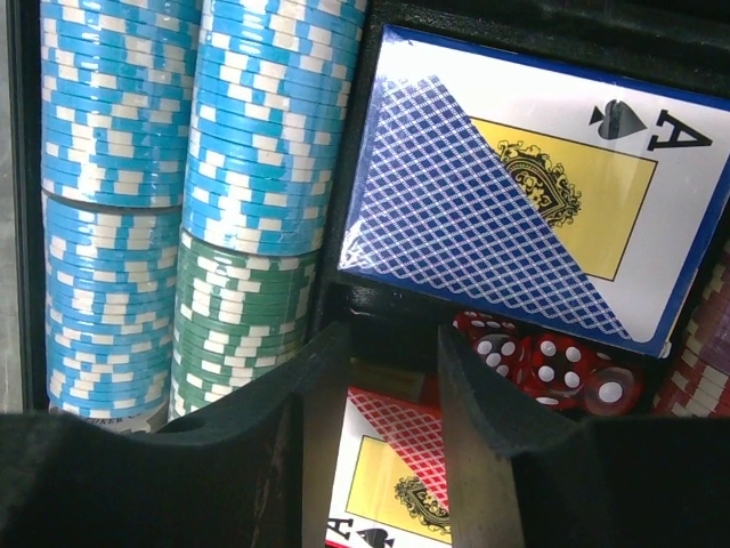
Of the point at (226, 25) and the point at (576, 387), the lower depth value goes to the point at (226, 25).
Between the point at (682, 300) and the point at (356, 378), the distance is 9.4 centimetres.
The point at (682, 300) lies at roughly 11.9 centimetres from the camera.
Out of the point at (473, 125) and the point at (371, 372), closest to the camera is the point at (473, 125).
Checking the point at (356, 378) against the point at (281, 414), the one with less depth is the point at (281, 414).
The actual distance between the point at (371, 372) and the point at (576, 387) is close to 6.2 centimetres.
